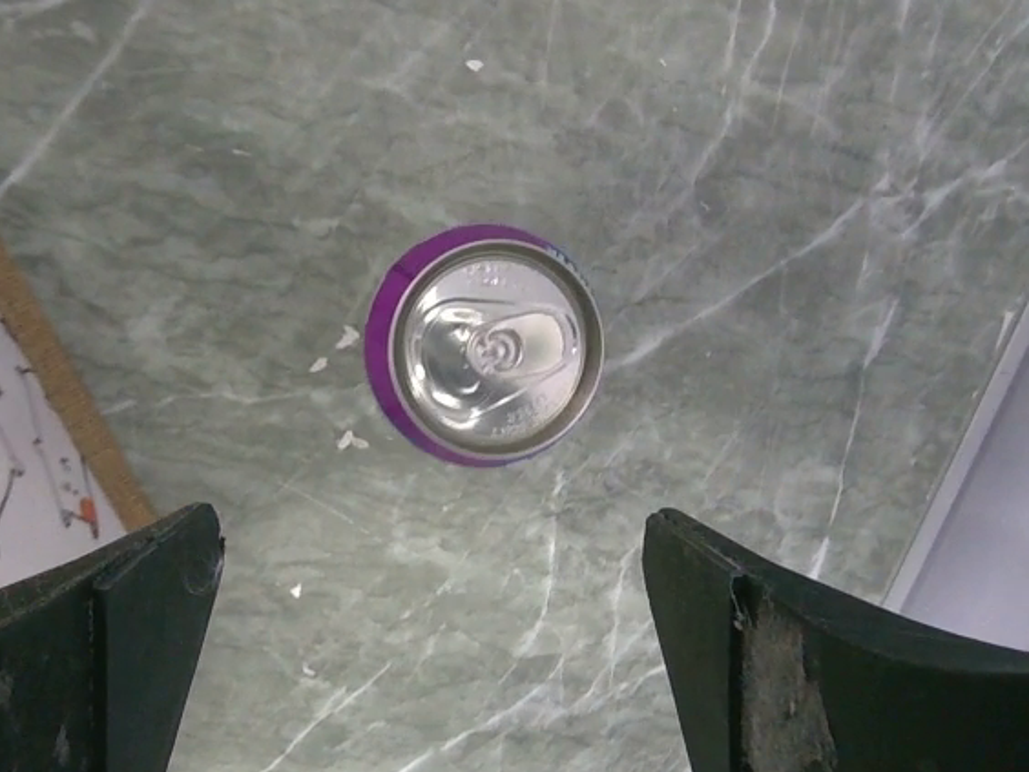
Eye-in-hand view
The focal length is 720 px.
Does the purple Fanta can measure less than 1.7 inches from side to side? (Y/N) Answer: N
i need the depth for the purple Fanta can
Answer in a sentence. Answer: It's 7.0 inches away.
